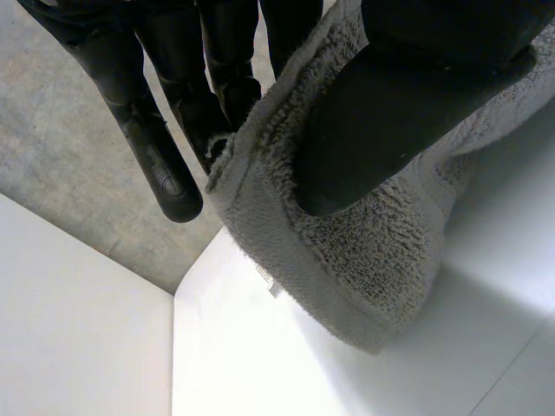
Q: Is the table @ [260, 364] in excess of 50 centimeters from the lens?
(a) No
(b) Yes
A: a
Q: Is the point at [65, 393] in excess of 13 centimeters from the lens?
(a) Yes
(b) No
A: a
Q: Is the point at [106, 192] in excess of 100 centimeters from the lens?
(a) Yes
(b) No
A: b
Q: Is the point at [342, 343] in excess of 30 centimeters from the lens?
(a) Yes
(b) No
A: b
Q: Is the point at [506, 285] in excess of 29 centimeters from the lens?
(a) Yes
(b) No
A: b
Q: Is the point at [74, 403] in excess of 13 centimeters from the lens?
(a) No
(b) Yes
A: b
